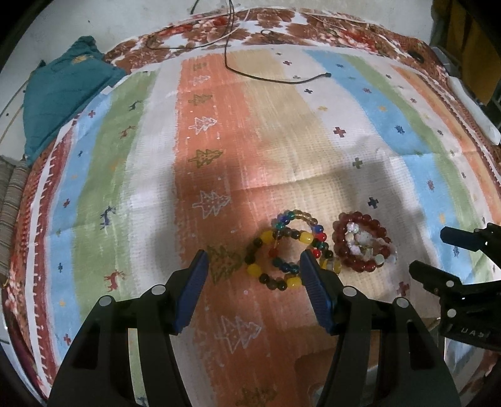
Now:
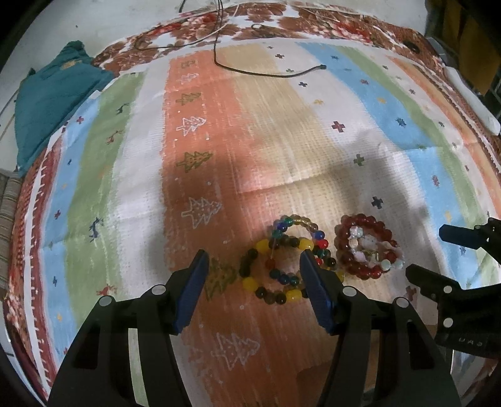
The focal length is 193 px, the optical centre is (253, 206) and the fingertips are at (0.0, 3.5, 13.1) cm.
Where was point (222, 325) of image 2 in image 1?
[226, 308]
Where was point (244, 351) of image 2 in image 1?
[246, 334]
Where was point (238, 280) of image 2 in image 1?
[243, 267]
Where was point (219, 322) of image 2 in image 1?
[224, 305]
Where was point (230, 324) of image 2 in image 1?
[234, 308]
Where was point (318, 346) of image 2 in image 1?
[316, 332]
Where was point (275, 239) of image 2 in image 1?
[279, 230]
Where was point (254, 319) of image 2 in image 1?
[257, 304]
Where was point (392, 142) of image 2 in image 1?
[390, 148]
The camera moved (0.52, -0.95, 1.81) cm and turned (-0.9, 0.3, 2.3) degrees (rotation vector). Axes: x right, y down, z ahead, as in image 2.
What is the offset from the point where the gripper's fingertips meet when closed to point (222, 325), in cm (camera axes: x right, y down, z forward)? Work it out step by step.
Same point in image 1: (226, 308)
Lens distortion: too large to triangulate
Estimated depth: about 14.0 cm
Right of the camera: about -2.7 cm
Down from the camera: about 10.1 cm
From the fingertips = (right, down, depth) - fingertips = (-2.7, 10.1, 14.0) - (0.0, 3.5, 13.1) = (-2.7, 6.6, 0.9) cm
Between the fingers? no
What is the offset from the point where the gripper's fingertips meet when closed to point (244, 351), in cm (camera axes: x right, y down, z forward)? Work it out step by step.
Same point in image 1: (246, 334)
Lens distortion: too large to triangulate
Estimated depth: about 13.0 cm
Right of the camera: about -0.8 cm
Down from the camera: about 12.3 cm
From the fingertips = (right, down, depth) - fingertips = (-0.8, 12.3, 13.0) - (0.0, 3.5, 13.1) = (-0.8, 8.8, -0.1) cm
Between the fingers? no
